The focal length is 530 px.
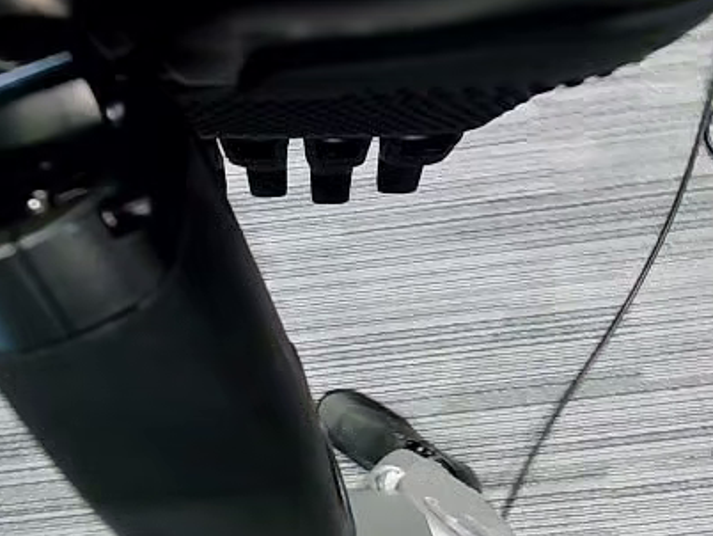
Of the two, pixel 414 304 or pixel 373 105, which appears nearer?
pixel 373 105

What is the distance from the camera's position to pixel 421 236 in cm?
66.7

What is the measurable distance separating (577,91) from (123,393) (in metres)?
0.758

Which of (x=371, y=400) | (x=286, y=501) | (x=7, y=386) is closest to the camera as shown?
(x=7, y=386)

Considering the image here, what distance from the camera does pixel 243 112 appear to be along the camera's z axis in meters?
0.072

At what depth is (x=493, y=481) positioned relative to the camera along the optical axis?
61.7 cm

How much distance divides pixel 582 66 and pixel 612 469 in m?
0.673

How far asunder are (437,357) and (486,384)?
0.211 feet

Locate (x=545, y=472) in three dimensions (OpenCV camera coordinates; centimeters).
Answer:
(21.3, 23.5, 62.3)

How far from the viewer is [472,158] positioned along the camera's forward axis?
69.1 centimetres

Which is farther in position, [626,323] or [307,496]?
[626,323]

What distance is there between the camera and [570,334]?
2.155 ft

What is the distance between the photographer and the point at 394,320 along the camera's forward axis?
2.111 feet

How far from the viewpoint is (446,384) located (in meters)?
0.633

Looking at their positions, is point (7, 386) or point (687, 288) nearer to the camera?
point (7, 386)

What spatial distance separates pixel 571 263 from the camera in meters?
0.674

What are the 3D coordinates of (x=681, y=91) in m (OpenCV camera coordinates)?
(0.398, -0.216, 0.726)

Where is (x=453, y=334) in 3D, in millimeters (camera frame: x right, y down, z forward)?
(113, 80, 646)

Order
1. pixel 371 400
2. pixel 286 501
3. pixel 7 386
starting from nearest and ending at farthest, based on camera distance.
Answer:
pixel 7 386, pixel 286 501, pixel 371 400

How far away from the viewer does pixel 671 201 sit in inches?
27.44

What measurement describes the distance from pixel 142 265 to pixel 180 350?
0.011 m

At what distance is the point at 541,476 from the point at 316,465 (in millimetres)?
611

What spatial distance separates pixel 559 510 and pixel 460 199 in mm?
377
